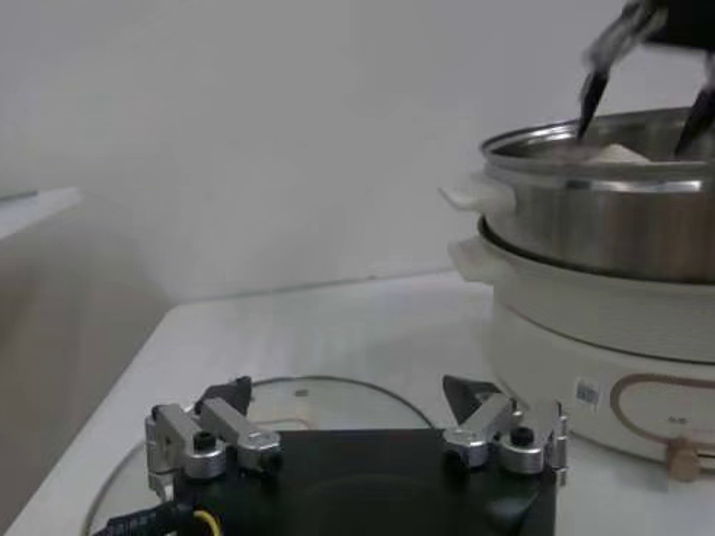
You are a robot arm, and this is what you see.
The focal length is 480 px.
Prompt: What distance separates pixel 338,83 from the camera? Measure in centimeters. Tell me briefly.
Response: In this image, the depth of pixel 338,83 is roughly 65.2cm.

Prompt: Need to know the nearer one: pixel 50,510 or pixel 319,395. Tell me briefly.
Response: In the comparison between pixel 50,510 and pixel 319,395, the closer to the camera is pixel 50,510.

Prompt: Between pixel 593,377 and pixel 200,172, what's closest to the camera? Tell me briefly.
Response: Looking at pixel 593,377 and pixel 200,172, the camera sits closer to pixel 593,377.

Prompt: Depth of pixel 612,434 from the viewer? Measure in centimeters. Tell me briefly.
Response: Seen from the camera, pixel 612,434 lies at a depth of 35.6cm.

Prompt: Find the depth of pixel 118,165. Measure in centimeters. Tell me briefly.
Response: Pixel 118,165 appears at a camera distance of 66.6cm.

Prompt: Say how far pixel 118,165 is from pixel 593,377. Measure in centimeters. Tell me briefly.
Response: The Euclidean distance from pixel 118,165 to pixel 593,377 measures 64.2cm.

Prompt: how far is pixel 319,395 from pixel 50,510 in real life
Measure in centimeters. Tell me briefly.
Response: As the crow flies, pixel 50,510 to pixel 319,395 is 24.7cm.

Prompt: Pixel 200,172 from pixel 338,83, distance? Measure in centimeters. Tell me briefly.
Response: Measured in 3D, the distance from pixel 200,172 to pixel 338,83 is 23.2cm.

